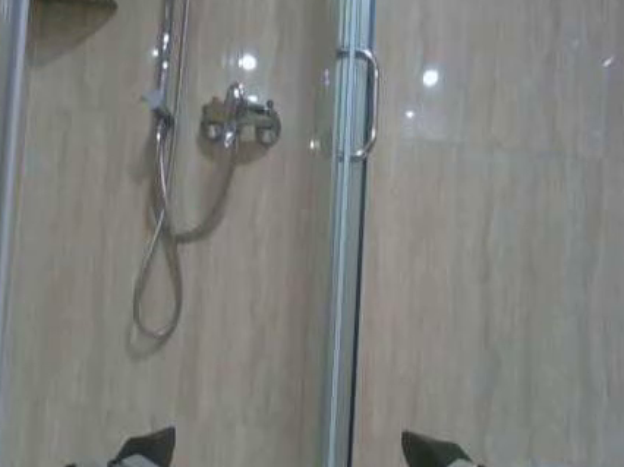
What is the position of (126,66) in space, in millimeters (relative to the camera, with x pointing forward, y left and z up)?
(1235, 484, 327)

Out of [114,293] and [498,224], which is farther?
[498,224]

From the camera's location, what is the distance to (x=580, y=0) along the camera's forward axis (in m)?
1.370

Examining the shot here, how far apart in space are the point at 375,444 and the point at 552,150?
730 mm

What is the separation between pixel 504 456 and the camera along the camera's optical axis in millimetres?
1184

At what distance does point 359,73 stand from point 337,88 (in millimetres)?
42

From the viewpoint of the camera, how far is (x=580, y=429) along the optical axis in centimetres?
120.9

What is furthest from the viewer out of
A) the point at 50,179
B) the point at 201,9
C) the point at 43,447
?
the point at 201,9

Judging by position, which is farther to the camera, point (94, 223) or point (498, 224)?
point (498, 224)

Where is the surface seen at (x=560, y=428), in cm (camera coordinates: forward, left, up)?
(120.5, -60.7, -36.1)

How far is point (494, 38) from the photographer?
133.9 cm

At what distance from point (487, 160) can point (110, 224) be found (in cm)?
97.2

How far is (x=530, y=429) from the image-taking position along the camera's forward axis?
3.935 ft

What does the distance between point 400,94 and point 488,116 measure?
0.231 metres

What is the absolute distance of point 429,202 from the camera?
1.264 m

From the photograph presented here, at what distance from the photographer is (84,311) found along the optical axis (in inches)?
44.63

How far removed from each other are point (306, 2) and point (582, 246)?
0.852m

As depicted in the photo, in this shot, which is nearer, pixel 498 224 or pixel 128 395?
pixel 128 395

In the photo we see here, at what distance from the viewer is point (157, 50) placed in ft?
4.092

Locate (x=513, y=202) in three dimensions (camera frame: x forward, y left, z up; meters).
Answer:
(1.282, -0.511, 0.056)

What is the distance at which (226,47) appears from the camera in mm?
1272

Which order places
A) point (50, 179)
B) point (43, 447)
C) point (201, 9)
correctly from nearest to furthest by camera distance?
point (43, 447), point (50, 179), point (201, 9)

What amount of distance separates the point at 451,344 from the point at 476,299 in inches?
4.25
